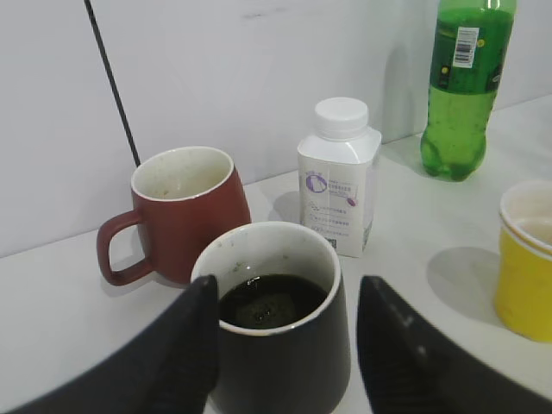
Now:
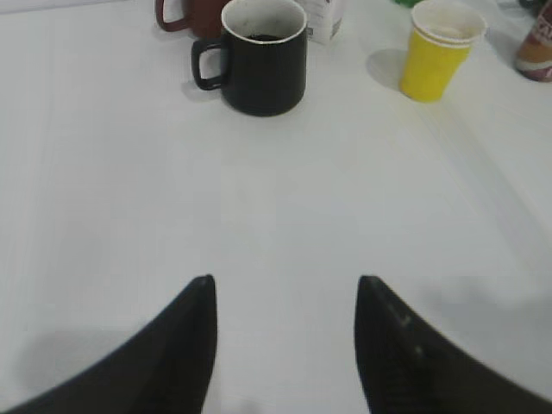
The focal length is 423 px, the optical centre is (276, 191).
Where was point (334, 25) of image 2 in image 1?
[365, 230]
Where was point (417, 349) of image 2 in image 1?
on the gripper
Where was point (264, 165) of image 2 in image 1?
out of view
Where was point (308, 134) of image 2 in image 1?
out of view
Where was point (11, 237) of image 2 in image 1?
out of view
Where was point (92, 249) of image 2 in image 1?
out of view
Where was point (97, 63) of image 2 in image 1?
[8, 359]
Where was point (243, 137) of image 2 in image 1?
out of view
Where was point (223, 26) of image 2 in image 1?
hidden
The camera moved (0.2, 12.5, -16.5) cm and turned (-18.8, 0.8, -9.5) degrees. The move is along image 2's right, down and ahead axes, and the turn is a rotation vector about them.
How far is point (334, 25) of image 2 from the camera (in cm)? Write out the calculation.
In image 1: (365, 230)
Lens distortion: small
With the camera's turn undone = (365, 230) rotated by (18.8, -0.8, 9.5) degrees = (364, 104)
Shift in y = 104 - 25 = 79 px
Pixels from centre = 104 - 191 = -87 px
Depth = (focal length * move down - pixels from centre * move ahead) / shift = (423 * 12.5 - (-87) * (-16.5)) / 79 = (5287.5 - 1435.5) / 79 = 3852 / 79 = 48.8 cm
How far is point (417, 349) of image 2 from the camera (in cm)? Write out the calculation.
In image 1: it moves with the camera, so can't triangulate
Depth: about 7.9 cm
